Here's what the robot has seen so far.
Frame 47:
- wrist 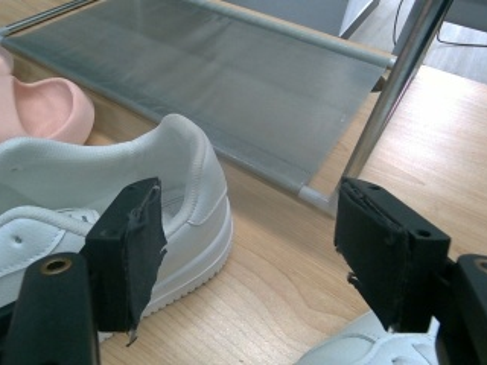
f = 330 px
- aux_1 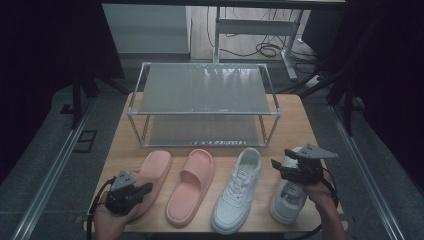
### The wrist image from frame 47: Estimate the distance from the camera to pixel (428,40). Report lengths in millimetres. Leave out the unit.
163

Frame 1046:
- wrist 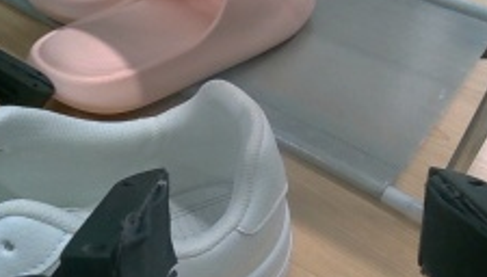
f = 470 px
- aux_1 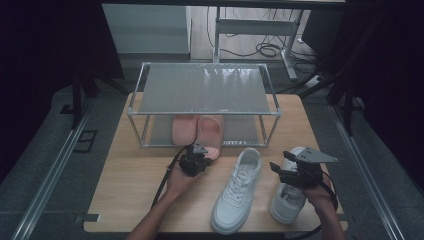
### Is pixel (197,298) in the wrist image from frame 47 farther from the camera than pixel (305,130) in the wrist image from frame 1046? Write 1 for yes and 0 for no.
0

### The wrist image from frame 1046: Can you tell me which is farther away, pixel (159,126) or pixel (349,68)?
pixel (349,68)

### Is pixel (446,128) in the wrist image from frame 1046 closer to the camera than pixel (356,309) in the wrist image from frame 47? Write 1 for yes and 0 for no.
0

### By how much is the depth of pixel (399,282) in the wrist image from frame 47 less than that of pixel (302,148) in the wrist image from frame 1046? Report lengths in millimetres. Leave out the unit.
225

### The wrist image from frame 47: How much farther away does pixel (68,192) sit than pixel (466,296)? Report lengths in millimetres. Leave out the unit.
129

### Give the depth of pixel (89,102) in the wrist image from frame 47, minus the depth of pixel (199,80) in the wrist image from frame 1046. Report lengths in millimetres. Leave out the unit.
-61

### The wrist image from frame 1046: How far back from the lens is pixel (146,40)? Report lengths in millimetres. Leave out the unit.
340

